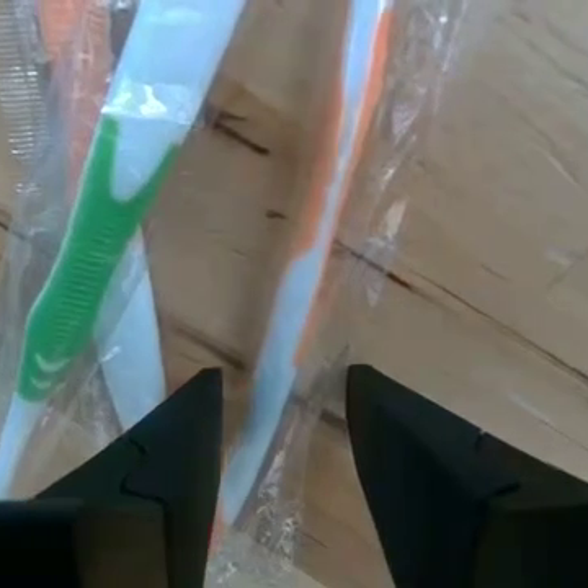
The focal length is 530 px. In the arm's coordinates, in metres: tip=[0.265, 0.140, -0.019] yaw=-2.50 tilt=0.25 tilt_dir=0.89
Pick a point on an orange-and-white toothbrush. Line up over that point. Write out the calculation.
Orange-and-white toothbrush: at (302, 280)
Going straight down, the gripper lands at: (295, 382)
Error right in the picture ≈ 0.002 m
Error up in the picture ≈ 0.027 m
Picture right, in the arm's axes = (cos(yaw), sin(yaw)) = (cos(-2.50), sin(-2.50)) = (-0.801, -0.598)
Picture up, in the arm's axes = (-sin(yaw), cos(yaw)) = (0.598, -0.801)
Move = error right * picture right + error up * picture up = 0.002 * (-0.801, -0.598) + 0.027 * (0.598, -0.801) = (0.015, -0.023) m
New position = tip + move = (0.265, 0.140) + (0.015, -0.023) = (0.280, 0.117) m
Length of the move = sqrt(0.015^2 + (-0.023)^2) = 0.027 m
Already lined up (within 0.02 m)? 0.027 >= 0.02, so no
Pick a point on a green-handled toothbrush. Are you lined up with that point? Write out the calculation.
Green-handled toothbrush: at (95, 260)
Going straight down, the gripper lands at: (295, 382)
Error right in the picture ≈ -0.037 m
Error up in the picture ≈ 0.027 m
Picture right, in the arm's axes = (cos(yaw), sin(yaw)) = (cos(-2.50), sin(-2.50)) = (-0.801, -0.598)
Picture up, in the arm's axes = (-sin(yaw), cos(yaw)) = (0.598, -0.801)
Move = error right * picture right + error up * picture up = -0.037 * (-0.801, -0.598) + 0.027 * (0.598, -0.801) = (0.046, 0.000) m
New position = tip + move = (0.265, 0.140) + (0.046, 0.000) = (0.311, 0.140) m
Length of the move = sqrt(0.046^2 + 0.000^2) = 0.046 m
Lined up (within 0.02 m)? 0.046 >= 0.02, so no
